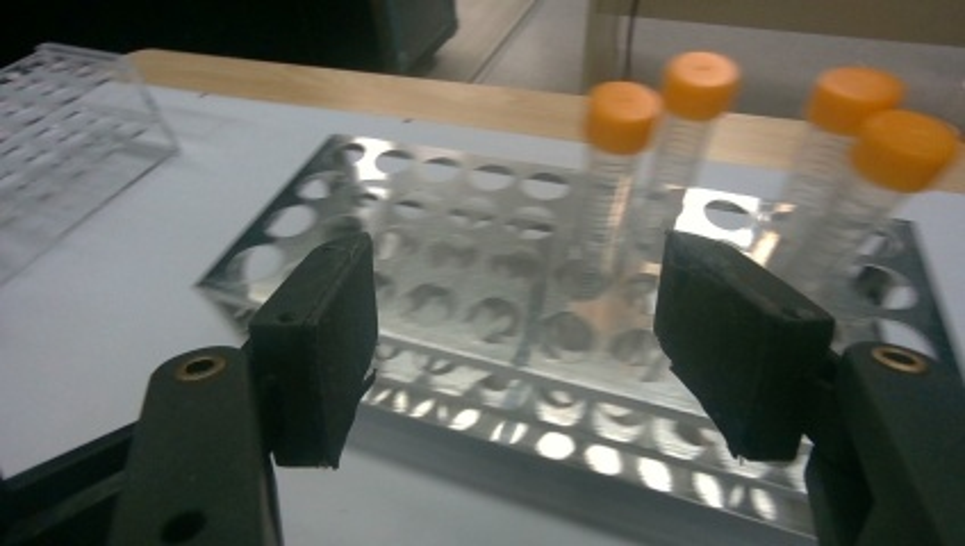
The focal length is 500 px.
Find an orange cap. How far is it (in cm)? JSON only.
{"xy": [856, 92], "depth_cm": 13.5}
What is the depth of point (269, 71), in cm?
50.0
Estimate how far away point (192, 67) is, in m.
0.52
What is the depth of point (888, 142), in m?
0.12
